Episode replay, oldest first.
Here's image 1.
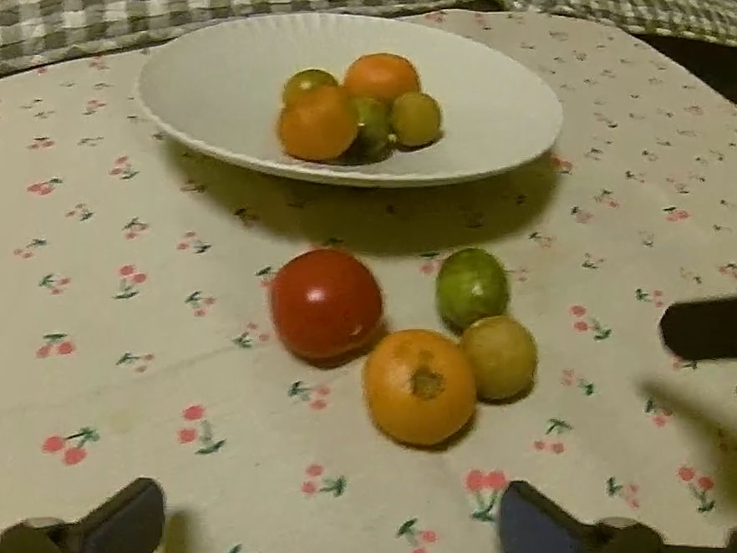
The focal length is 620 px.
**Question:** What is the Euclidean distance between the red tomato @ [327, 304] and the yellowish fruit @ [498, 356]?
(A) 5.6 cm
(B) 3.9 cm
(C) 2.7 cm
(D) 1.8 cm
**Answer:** A

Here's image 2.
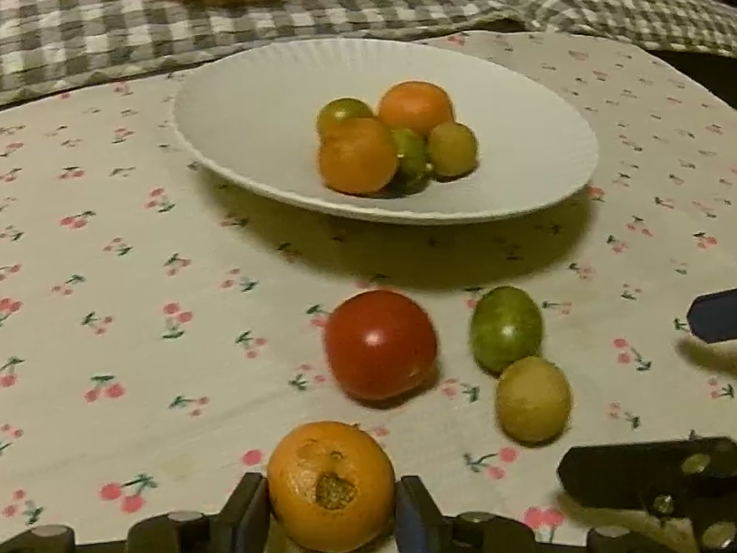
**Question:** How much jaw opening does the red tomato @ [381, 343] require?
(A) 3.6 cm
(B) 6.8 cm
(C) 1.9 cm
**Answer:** A

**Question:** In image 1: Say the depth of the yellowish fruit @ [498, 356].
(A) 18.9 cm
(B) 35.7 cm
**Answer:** A

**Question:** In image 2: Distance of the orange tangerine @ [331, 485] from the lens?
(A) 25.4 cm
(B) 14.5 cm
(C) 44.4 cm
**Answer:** B

